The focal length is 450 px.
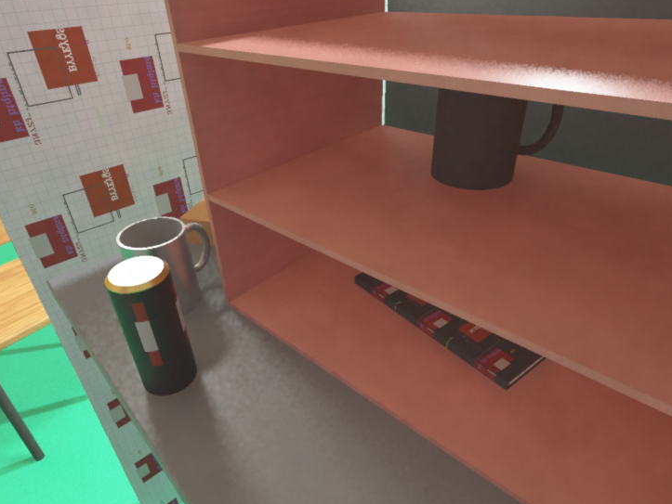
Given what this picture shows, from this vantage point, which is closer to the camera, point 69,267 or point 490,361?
point 490,361

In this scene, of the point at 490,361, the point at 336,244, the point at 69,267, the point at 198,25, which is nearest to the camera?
the point at 336,244

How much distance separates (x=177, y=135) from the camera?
0.850 m

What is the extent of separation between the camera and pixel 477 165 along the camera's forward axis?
444 mm

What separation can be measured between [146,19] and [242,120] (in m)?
0.424

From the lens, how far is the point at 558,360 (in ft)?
0.874

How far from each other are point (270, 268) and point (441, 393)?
268 mm

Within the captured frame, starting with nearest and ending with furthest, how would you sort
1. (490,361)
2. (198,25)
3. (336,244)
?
1. (336,244)
2. (198,25)
3. (490,361)

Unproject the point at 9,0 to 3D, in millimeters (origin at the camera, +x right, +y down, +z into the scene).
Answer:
(-451, -348, 615)

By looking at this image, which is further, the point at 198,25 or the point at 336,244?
the point at 198,25

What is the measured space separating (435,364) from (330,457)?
14.3 cm

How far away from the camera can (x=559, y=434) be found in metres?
0.382

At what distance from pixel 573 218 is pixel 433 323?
0.565 feet

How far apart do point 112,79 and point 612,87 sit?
75.7 centimetres

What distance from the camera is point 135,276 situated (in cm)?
37.5

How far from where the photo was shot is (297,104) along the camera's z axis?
522 mm

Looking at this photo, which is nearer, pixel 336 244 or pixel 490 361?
pixel 336 244

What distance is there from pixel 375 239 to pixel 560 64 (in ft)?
0.599

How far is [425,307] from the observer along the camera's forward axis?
0.511 m

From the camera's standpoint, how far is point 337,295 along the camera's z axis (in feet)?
1.811

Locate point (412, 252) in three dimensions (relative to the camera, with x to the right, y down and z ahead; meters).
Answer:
(0.061, 0.001, 0.362)

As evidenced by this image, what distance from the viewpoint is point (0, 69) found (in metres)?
0.635

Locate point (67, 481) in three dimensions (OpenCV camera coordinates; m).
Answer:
(-0.806, 0.689, 1.320)
